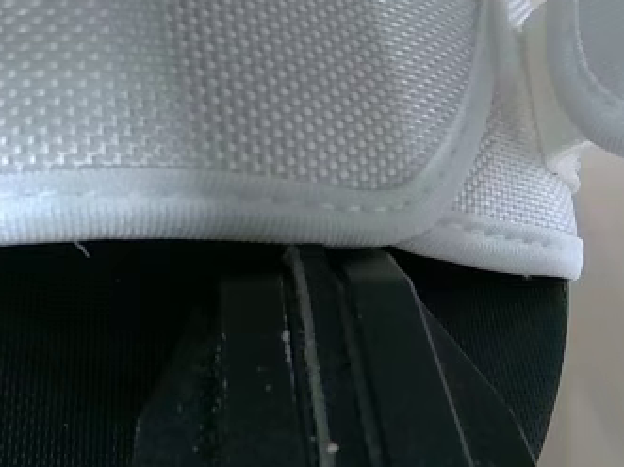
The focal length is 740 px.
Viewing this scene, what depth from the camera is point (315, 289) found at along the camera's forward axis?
0.249 feet

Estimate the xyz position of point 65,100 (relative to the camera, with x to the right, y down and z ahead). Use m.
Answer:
(-0.024, -0.013, 0.068)

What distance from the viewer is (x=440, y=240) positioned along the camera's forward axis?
0.309ft

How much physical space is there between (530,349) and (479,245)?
0.089 feet

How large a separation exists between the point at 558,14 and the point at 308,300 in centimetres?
6.3

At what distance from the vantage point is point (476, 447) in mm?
62

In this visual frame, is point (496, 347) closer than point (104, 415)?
No

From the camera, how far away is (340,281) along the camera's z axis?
0.255 feet

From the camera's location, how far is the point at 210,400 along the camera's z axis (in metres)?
0.07

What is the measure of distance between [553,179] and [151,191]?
0.07 meters

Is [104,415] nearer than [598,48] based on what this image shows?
Yes

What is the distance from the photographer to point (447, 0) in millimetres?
102

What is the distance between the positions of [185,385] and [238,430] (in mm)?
10

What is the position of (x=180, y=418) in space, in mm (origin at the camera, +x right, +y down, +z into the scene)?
(-12, 16, 64)

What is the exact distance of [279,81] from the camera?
3.11 inches

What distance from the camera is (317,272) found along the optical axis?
7.8 centimetres

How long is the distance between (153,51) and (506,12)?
0.206 ft

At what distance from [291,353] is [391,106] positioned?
3.5cm

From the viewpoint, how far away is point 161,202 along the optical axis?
6.9 centimetres

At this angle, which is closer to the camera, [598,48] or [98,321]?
[98,321]

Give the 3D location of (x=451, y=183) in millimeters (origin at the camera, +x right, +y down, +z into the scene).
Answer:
(17, -6, 93)
